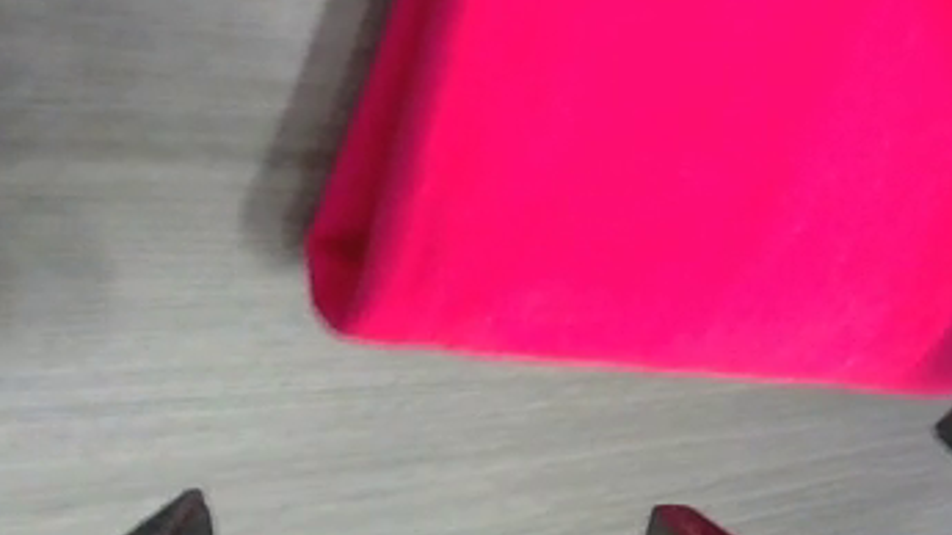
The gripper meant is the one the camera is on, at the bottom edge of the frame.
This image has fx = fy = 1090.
Input: Are my fingertips within 80 mm of the cloth near (x=798, y=15)? Return a boolean.
Output: False
